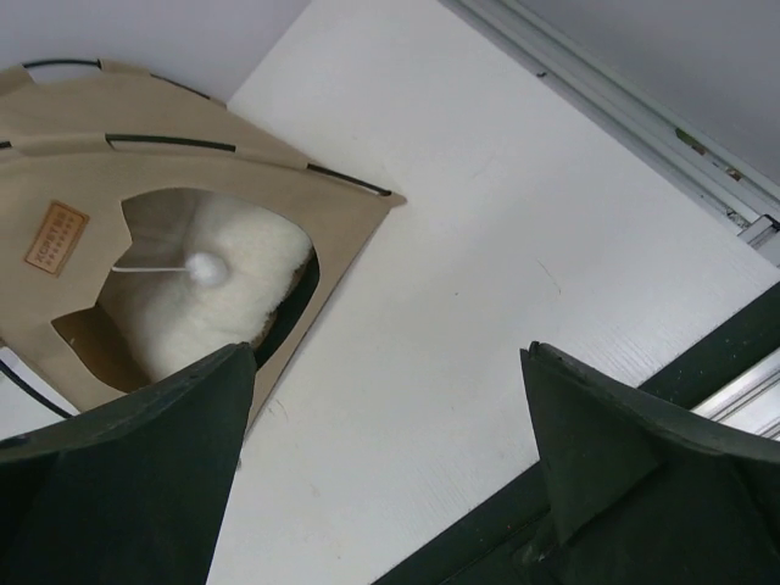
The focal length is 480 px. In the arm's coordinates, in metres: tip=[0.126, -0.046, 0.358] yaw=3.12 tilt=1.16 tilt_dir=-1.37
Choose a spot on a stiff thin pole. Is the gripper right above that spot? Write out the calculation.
Stiff thin pole: at (170, 141)
Where the gripper would land: (556, 390)
Error right in the image ≈ -0.260 m
Error up in the image ≈ 0.201 m
Image right, in the arm's axes = (cos(yaw), sin(yaw)) = (cos(3.12), sin(3.12)) = (-1.000, 0.022)
Image up, in the arm's axes = (-sin(yaw), cos(yaw)) = (-0.022, -1.000)
Move = error right × image right + error up × image up = -0.260 × (-1.000, 0.022) + 0.201 × (-0.022, -1.000) = (0.256, -0.207) m
Goal = tip + move = (0.126, -0.046) + (0.256, -0.207) = (0.382, -0.253) m
Distance to move = √(0.256² + (-0.207)²) = 0.329 m
Lined up (within 0.02 m)? 0.329 ≥ 0.02, so no
